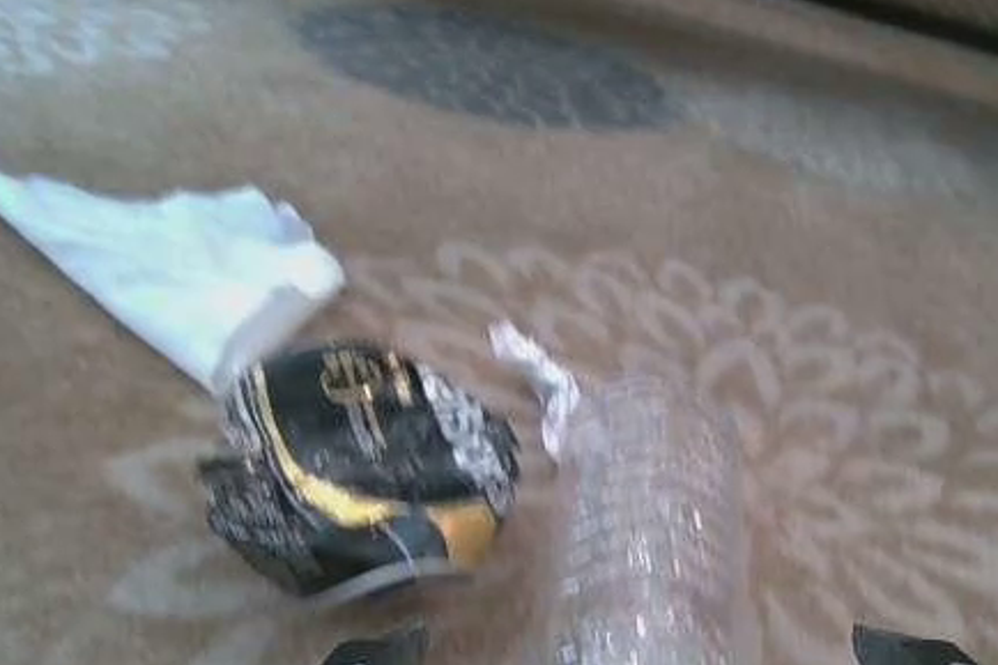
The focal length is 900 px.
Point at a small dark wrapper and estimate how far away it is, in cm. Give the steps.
Location: (366, 465)
Edge pixels: (208, 495), (513, 437)
Apparent span = sqrt((513 - 208)**2 + (495 - 437)**2) = 310 px
True span ~ 9.3 cm
Distance = focal length * true span / apparent span = 900 * 9.3 / 310 = 27.0 cm
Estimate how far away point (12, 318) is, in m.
0.357
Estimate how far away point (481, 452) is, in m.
0.287
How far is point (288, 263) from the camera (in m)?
0.424
